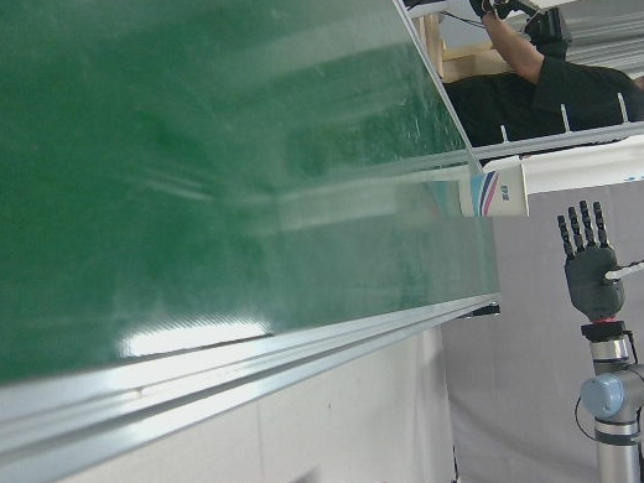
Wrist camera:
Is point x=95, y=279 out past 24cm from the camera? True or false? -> false
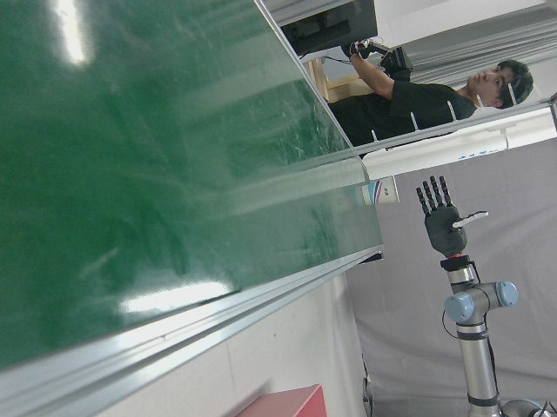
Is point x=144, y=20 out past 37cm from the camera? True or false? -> false
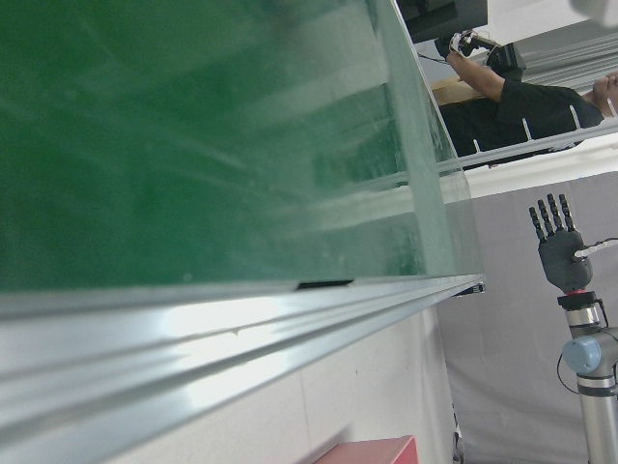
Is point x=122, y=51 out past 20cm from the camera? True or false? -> false
